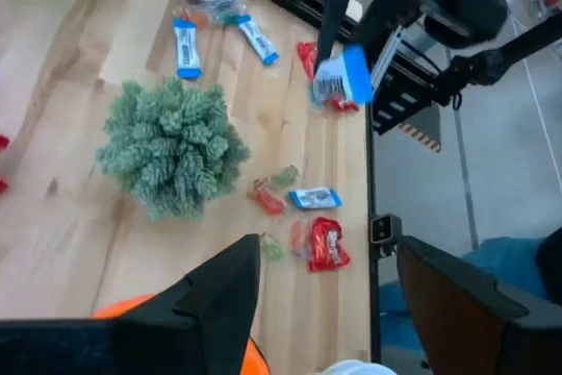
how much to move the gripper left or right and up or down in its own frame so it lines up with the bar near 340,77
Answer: The gripper should go 0.6 in right and 2.0 in up.
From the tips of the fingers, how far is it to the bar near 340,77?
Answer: 5.7 in from the fingertips.
